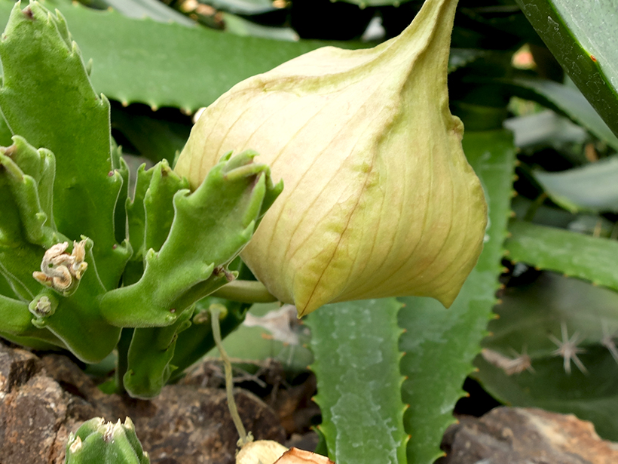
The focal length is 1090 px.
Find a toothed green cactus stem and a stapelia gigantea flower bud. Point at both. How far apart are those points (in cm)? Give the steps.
Toothed green cactus stem: pixel (64, 129), depth ≈ 32.2 cm
Stapelia gigantea flower bud: pixel (357, 166), depth ≈ 29.7 cm
Offset in the image plane ≈ 8.6 cm
Depth offset = 32.2 − 29.7 = 2.5 cm
Distance = √(offset in the image plane² + depth offset²) = √(8.6² + 2.5²) = 9.0 cm
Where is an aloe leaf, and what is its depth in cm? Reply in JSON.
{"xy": [459, 324], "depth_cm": 43.1}
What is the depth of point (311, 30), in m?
0.569
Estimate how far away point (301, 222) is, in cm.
29.9
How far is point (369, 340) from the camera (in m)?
0.395
